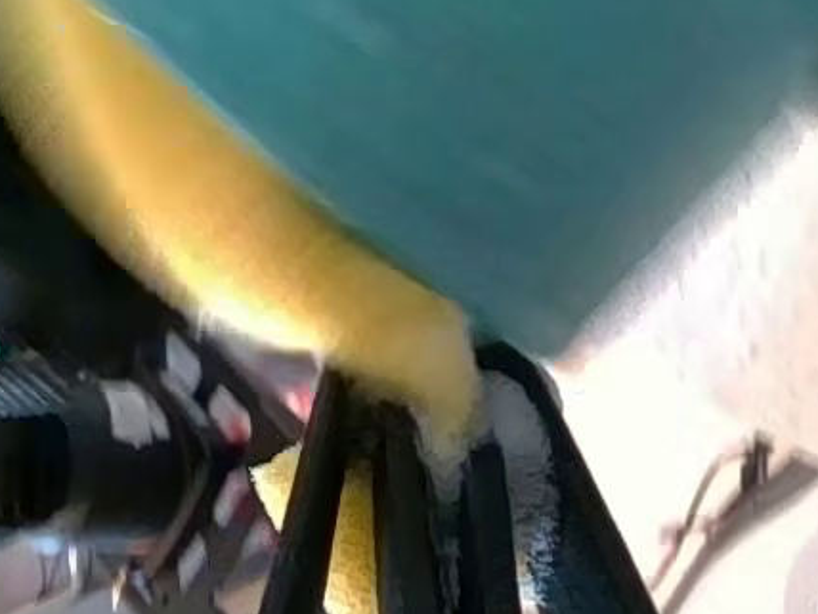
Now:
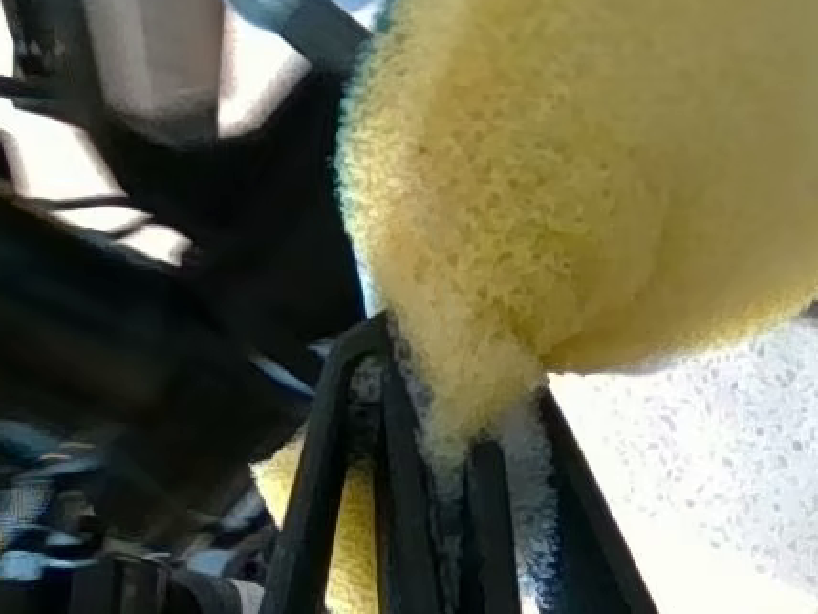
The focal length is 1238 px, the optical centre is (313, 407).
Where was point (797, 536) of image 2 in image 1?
[664, 327]
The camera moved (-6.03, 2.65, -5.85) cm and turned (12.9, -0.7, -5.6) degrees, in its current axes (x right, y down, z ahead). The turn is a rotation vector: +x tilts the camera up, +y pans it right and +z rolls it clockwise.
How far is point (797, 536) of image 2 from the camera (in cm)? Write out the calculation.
In image 1: (664, 327)
Lens distortion: small
Without the rotation = (664, 327) rotated by (-12.9, 0.7, 5.6) degrees = (678, 644)
Parallax in x = 678 - 797 = -119 px
Pixels from centre = 678 - 313 = 365 px
Depth = (focal length · move right - pixels from centre · move ahead) / parallax = (1238 · (-6.03) - 365 · (-5.85)) / (-119) = (-7465.14 - (-2135.25)) / (-119) = -5329.89 / (-119) = 44.8 cm
